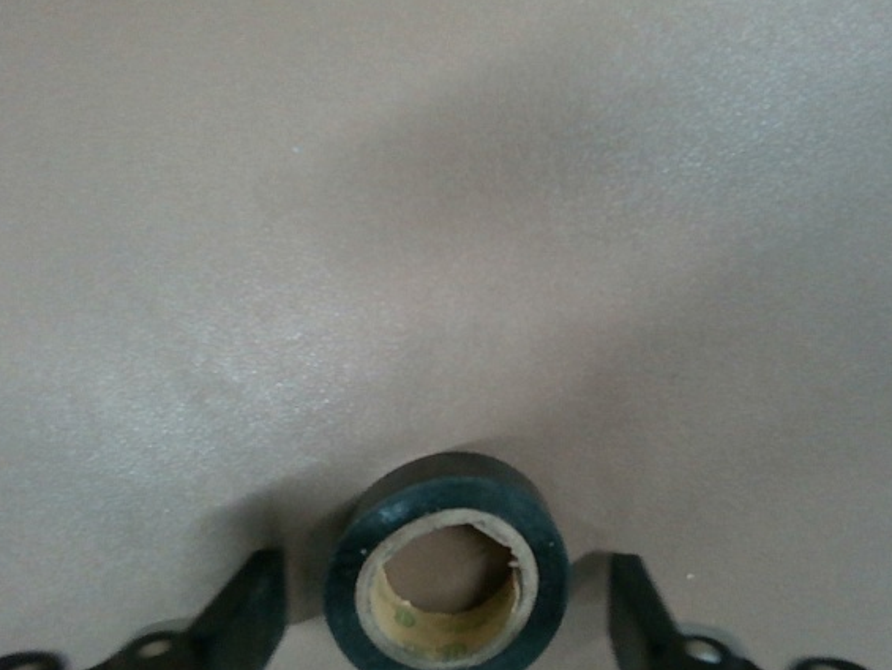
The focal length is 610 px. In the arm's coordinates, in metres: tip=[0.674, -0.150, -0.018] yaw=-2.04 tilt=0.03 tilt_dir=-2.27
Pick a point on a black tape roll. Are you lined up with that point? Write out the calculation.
Black tape roll: pixel (450, 574)
Going straight down, the gripper lands at: (446, 598)
Offset right in the image ≈ 0.001 m
Offset up in the image ≈ 0.013 m
Image right, in the arm's axes = (cos(yaw), sin(yaw)) = (cos(-2.04), sin(-2.04)) = (-0.452, -0.892)
Image up, in the arm's axes = (-sin(yaw), cos(yaw)) = (0.892, -0.452)
Move = offset right * image right + offset up * image up = 0.001 * (-0.452, -0.892) + 0.013 * (0.892, -0.452) = (0.011, -0.007) m
Goal = tip + move = (0.674, -0.150) + (0.011, -0.007) = (0.685, -0.157) m
Length of the move = sqrt(0.011^2 + (-0.007)^2) = 0.013 m
Lined up (within 0.02 m)? 0.013 < 0.02, so yes
